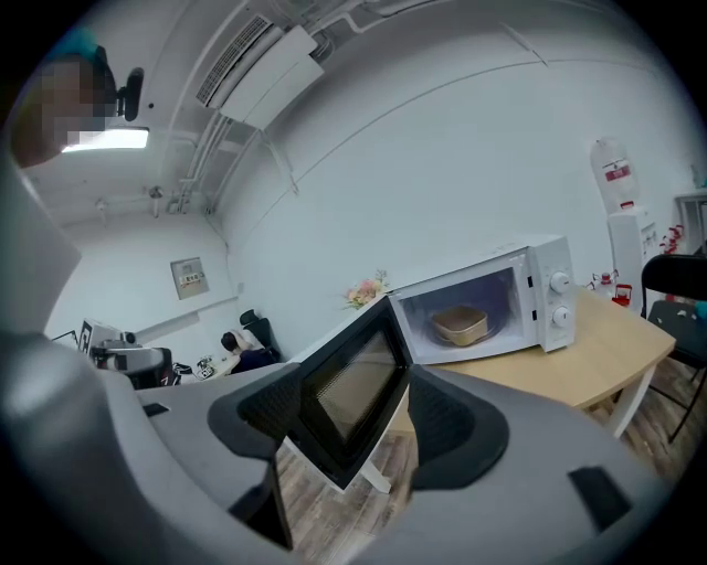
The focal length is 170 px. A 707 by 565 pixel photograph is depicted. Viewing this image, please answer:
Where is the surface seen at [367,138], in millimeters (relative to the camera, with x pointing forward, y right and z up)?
(1089, 95, 1171)

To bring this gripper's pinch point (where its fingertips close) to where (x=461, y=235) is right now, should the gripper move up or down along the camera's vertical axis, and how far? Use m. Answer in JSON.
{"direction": "up", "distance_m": 0.370}

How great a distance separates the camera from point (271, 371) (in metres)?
0.070

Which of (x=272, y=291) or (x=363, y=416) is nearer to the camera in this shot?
(x=363, y=416)

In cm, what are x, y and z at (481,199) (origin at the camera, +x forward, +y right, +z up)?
(84.9, 79.8, 54.3)

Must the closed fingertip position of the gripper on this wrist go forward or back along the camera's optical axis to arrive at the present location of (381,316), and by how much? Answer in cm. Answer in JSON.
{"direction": "forward", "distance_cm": 26.5}

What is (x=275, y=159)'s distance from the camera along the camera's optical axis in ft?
4.869

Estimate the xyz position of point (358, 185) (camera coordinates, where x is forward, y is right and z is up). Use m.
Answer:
(1.209, 0.024, 0.779)

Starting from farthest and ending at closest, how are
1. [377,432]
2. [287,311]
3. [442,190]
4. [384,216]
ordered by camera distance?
[287,311] > [384,216] > [442,190] > [377,432]

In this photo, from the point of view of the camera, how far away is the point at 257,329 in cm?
202.0

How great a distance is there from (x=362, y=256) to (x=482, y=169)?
105.1 centimetres

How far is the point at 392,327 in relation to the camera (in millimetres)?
395

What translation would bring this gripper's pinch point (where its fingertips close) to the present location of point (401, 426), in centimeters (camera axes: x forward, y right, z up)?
(17.4, 10.3, -24.4)

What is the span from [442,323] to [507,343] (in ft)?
0.596

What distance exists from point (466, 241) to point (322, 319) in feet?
4.606

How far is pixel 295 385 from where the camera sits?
0.079 m

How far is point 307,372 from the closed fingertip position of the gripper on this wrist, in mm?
126

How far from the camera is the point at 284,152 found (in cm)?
149.3

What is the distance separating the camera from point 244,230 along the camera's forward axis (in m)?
2.011

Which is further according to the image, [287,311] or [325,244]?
[287,311]

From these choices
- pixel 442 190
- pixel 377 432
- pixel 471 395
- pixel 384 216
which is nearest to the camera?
pixel 471 395

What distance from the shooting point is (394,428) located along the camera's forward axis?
282 mm

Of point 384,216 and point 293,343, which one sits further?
point 293,343

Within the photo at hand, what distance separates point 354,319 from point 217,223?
10.920 feet

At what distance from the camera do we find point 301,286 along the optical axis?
65.98 inches

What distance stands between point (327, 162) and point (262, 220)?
105.7 cm

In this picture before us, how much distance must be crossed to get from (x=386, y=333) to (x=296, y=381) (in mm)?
327
